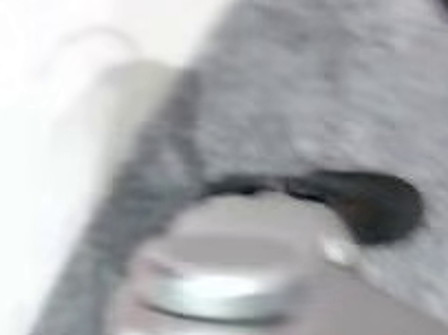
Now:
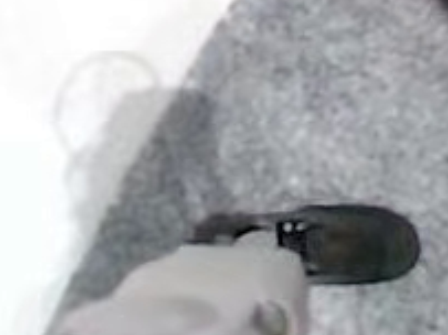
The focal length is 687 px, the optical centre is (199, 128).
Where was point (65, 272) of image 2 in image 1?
[76, 223]
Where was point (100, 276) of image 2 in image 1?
[111, 229]
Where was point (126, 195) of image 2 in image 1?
[139, 152]
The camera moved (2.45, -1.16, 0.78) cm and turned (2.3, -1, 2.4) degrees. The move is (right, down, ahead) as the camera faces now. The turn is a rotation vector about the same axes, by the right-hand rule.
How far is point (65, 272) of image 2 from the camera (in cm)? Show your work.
Match in image 1: (76, 223)
Lens distortion: small
Corrected for the turn = (76, 223) rotated by (-2.3, 1, -2.4) degrees = (92, 256)
Shift in x = 92 - 65 = 27 px
Pixels from centre = 92 - 199 = -107 px
Depth = (focal length * move right - pixels from centre * move ahead) / shift = (687 * 2.45 - (-107) * 0.78) / 27 = (1683.15 - (-83.46)) / 27 = 1766.61 / 27 = 65.4 cm
